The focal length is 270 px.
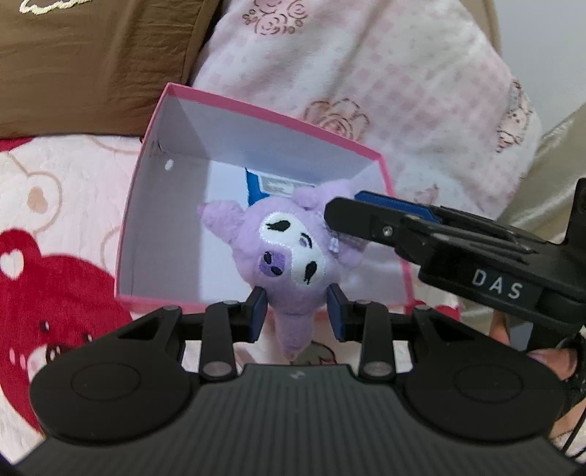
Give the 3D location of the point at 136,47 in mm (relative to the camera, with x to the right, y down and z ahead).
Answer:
(-166, -185, 202)

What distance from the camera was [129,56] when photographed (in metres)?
0.204

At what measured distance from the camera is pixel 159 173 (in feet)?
0.955

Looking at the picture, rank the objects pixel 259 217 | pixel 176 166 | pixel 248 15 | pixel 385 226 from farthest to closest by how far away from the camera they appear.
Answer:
pixel 176 166, pixel 248 15, pixel 259 217, pixel 385 226

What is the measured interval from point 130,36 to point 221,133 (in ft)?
0.518

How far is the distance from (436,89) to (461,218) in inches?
9.72

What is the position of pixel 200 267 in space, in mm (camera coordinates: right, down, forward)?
(-102, 44, 277)

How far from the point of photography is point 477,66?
27.7 centimetres

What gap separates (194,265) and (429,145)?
0.361 meters

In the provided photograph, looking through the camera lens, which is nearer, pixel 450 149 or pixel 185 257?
pixel 185 257

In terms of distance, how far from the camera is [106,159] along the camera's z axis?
0.255m

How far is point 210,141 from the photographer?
0.301 m

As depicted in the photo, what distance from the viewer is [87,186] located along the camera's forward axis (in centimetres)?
23.5

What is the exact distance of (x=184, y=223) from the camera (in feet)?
0.937

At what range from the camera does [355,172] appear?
1.248 feet

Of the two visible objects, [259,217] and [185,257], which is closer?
[259,217]

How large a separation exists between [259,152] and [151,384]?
0.305m

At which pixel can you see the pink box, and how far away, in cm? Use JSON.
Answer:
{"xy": [256, 114], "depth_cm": 27.0}
